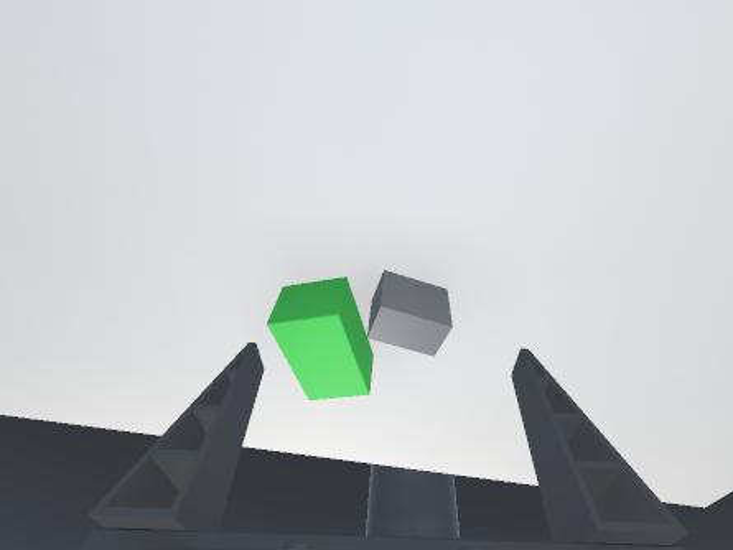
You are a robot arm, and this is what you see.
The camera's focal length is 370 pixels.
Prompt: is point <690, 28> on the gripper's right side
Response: Yep

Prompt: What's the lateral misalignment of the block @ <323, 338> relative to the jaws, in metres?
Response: 0.027 m left

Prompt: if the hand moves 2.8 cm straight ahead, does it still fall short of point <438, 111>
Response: Yep

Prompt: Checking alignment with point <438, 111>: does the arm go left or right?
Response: Right

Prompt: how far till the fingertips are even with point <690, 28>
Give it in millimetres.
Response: About 50 mm

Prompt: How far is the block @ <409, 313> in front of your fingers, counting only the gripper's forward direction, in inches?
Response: About 1.0 in

